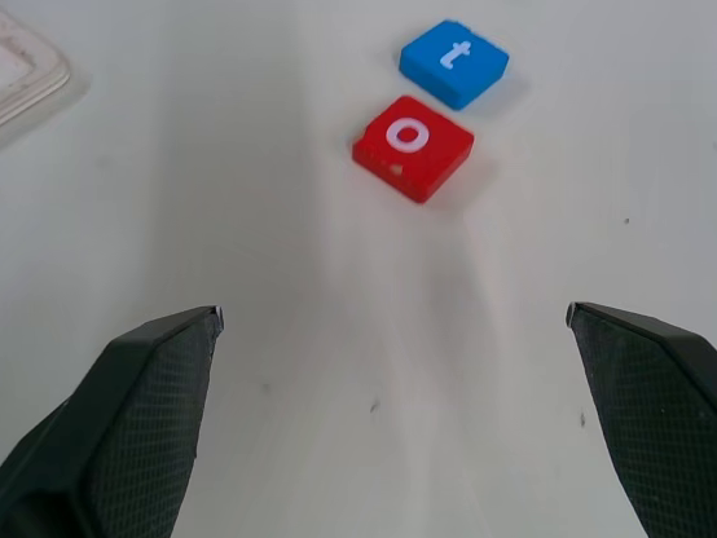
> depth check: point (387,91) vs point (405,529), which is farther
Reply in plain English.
Point (387,91) is the more distant one.
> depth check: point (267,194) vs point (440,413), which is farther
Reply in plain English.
Point (267,194) is the more distant one.
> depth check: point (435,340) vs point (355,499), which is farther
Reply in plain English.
Point (435,340) is the more distant one.
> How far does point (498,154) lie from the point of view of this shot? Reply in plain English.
Close to 7.9 inches.
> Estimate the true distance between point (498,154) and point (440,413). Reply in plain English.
Around 4.1 inches.
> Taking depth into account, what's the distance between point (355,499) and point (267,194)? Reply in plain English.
approx 4.3 inches
